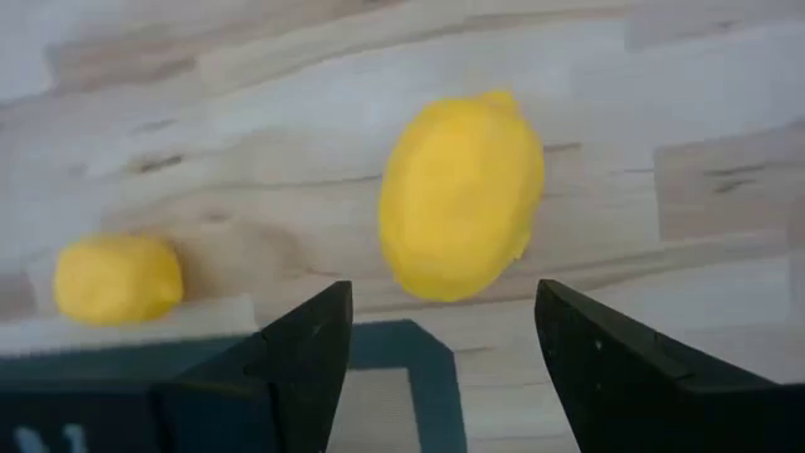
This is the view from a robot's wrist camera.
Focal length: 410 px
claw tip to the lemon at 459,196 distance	0.050 m.
